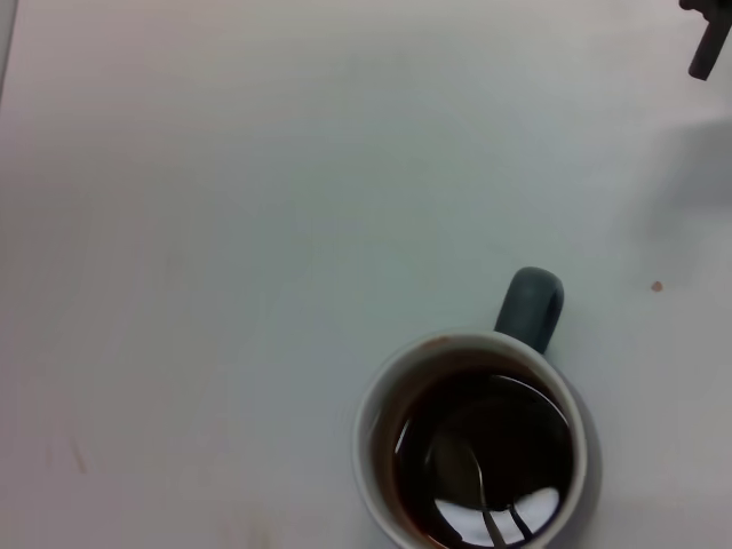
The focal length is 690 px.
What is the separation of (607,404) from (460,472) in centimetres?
7.1

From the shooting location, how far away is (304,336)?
0.356 m

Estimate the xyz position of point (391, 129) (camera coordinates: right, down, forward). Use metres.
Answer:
(0.018, -0.080, 0.378)

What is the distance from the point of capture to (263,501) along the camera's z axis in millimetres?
336

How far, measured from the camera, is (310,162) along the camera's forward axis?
15.20 inches

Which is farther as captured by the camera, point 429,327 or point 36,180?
point 36,180

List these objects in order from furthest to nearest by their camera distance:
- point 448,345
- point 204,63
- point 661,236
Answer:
point 204,63
point 661,236
point 448,345

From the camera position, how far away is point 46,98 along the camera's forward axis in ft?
1.494

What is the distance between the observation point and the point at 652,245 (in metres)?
0.322

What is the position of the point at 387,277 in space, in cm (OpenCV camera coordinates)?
(1.5, 0.0, 35.3)

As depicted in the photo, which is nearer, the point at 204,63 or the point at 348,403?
the point at 348,403

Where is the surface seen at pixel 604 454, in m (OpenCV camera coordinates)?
(0.105, 0.076, 0.300)

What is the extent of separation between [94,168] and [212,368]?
15.5cm

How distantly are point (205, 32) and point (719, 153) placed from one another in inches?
11.80

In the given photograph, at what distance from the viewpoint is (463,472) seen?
0.303 meters

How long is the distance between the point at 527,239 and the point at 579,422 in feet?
0.420

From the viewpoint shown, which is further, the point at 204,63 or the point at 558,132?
the point at 204,63

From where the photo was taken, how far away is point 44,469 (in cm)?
37.3

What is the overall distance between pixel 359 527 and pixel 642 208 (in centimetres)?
19.7

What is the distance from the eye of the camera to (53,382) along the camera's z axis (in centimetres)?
38.8

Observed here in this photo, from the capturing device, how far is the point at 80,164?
1.413ft

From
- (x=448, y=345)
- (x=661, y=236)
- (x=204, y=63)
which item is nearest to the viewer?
(x=448, y=345)

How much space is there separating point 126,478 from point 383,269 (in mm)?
170
